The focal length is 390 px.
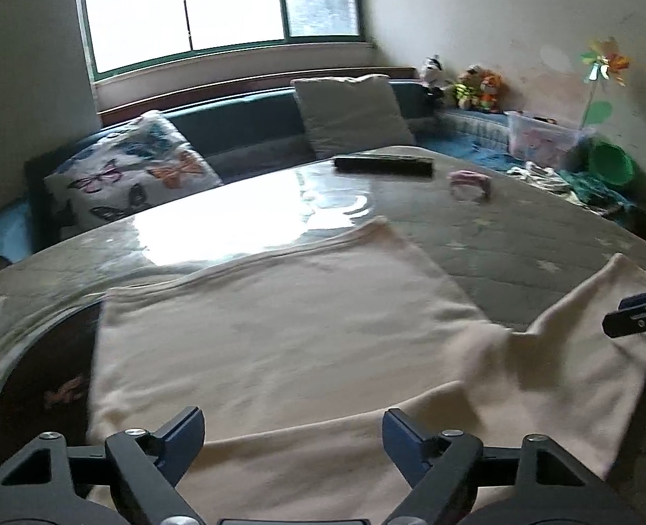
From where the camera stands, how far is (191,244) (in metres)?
0.428

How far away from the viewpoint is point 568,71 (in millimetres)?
1560

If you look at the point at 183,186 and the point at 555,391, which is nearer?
the point at 555,391

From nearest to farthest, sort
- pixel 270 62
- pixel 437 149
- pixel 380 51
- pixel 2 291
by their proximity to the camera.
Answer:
pixel 2 291
pixel 437 149
pixel 270 62
pixel 380 51

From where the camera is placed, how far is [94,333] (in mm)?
298

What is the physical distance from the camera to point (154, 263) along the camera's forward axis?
395mm

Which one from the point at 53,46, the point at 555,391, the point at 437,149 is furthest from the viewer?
the point at 437,149

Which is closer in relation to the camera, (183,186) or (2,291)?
(2,291)

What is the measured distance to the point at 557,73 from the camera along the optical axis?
1629 mm

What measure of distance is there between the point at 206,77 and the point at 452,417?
2.644m

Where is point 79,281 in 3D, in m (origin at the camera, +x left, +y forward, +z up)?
(0.272, 0.378, -0.014)

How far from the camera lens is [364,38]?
284.4 cm

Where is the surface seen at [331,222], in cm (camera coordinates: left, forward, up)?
(-0.9, 44.5, 4.6)

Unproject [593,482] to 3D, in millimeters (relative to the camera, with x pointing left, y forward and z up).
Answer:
(-60, 59, -44)

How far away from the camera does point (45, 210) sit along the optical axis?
136.9 centimetres

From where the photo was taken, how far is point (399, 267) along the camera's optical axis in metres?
0.339

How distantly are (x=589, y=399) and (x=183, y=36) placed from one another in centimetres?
286.7

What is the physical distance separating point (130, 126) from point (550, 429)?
179.0 cm

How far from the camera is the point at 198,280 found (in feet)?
1.139

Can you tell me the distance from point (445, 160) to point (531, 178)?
1079 millimetres

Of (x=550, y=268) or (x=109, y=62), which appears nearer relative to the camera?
(x=550, y=268)

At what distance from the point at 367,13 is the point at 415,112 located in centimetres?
122.4

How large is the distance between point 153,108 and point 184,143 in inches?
25.72
